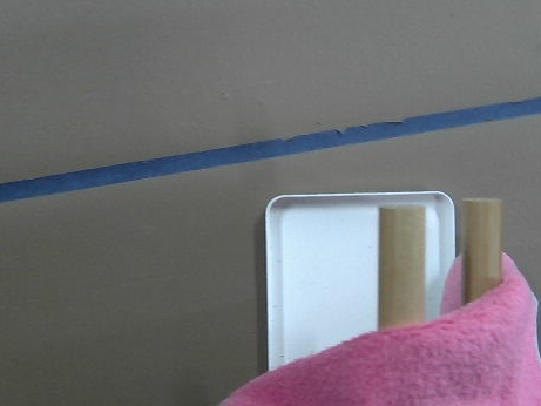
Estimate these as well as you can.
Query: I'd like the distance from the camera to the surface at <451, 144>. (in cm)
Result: I'd estimate 31 cm.
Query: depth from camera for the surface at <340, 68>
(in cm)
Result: The depth is 31 cm.
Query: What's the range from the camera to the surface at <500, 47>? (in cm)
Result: It's 31 cm away.
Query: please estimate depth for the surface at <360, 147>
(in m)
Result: Close to 0.31 m.
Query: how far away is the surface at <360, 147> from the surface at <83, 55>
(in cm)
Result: Looks like 16 cm.
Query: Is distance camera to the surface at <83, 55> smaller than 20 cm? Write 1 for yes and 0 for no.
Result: 0
